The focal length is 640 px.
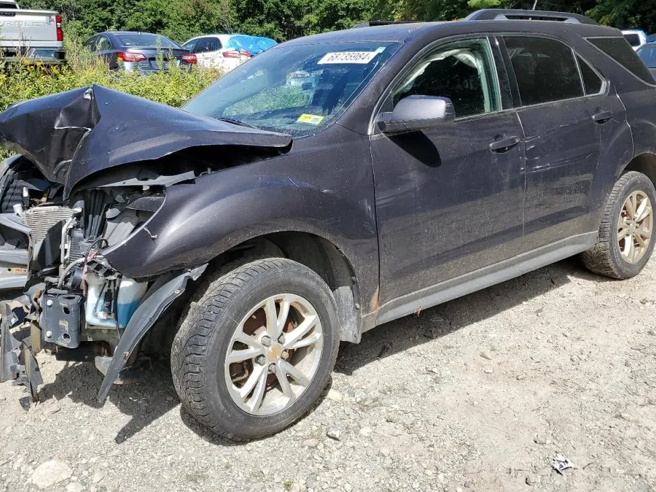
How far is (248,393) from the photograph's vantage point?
9.61 ft

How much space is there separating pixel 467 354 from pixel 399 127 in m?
1.48

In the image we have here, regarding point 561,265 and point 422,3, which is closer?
point 561,265

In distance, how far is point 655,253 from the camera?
548cm

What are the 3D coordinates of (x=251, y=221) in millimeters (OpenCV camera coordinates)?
(-334, -108, 2797)

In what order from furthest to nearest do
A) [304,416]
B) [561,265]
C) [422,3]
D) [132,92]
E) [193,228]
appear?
[422,3], [132,92], [561,265], [304,416], [193,228]

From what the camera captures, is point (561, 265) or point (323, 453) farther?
point (561, 265)

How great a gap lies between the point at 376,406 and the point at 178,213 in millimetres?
1459

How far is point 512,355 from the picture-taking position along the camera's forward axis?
12.7 ft

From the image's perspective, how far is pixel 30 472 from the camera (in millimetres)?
2867

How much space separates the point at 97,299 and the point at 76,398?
95cm

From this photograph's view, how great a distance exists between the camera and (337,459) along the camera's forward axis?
9.63 feet

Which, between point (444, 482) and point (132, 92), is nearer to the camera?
point (444, 482)

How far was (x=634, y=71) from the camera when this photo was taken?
477 centimetres

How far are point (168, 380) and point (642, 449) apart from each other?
238 centimetres

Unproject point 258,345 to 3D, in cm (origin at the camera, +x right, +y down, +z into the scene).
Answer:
(-31, 45, 291)

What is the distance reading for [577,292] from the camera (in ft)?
15.5

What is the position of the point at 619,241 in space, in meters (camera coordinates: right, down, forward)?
(2.13, -0.03, 4.78)

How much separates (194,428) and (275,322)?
2.34 ft

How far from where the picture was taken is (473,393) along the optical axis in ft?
11.3

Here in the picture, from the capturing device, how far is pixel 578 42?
441cm

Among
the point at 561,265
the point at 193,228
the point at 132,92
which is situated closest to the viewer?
the point at 193,228

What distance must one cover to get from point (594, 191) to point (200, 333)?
2929 mm
